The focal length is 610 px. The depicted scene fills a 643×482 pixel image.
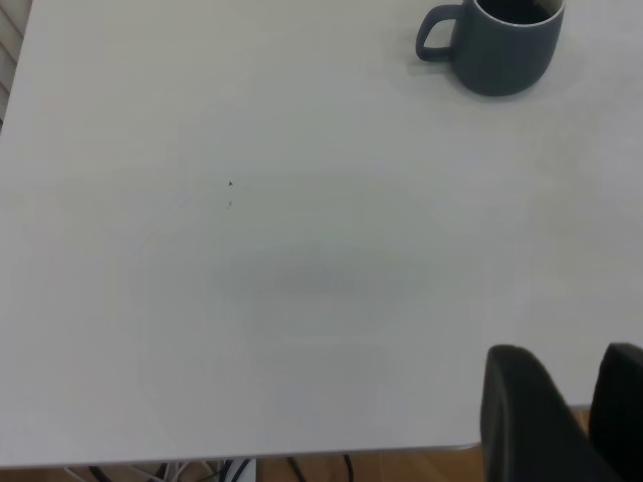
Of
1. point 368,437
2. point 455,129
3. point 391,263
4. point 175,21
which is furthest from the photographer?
point 175,21

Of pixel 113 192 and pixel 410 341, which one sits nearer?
pixel 410 341

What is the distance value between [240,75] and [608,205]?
359 millimetres

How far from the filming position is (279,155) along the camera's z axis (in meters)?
0.562

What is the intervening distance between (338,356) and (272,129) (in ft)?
0.752

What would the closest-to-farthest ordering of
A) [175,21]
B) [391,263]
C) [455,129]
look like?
1. [391,263]
2. [455,129]
3. [175,21]

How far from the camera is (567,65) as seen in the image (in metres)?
0.600

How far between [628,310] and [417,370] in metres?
0.172

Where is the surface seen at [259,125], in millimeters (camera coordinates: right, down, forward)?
(-64, -116, 579)

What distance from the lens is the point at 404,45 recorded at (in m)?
0.619

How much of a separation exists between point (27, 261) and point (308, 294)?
0.238 m

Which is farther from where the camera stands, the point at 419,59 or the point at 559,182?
the point at 419,59

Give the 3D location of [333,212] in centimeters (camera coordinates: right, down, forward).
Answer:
(0.4, -3.1, 53.3)

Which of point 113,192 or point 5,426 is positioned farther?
point 113,192

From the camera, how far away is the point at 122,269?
514 millimetres

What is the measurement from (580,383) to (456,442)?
103 millimetres

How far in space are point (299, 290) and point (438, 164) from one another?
173 millimetres

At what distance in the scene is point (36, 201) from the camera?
0.548 metres

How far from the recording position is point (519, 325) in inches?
18.89

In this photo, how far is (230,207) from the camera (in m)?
0.538

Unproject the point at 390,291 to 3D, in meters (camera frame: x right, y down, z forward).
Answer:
(0.050, 0.035, 0.496)

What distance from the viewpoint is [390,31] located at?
2.060ft

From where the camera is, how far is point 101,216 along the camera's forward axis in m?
0.538
